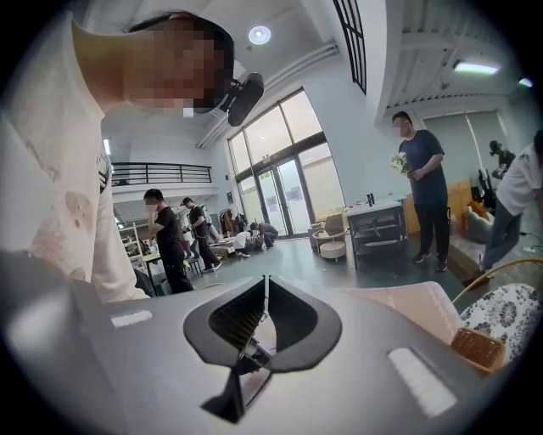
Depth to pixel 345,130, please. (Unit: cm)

About 240.7 cm

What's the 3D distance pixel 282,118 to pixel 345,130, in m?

About 2.010 m

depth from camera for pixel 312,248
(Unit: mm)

About 2529 mm

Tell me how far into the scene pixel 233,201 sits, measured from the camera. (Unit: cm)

About 481.6 cm

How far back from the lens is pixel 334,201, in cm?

About 310.1 cm

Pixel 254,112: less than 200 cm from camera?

No

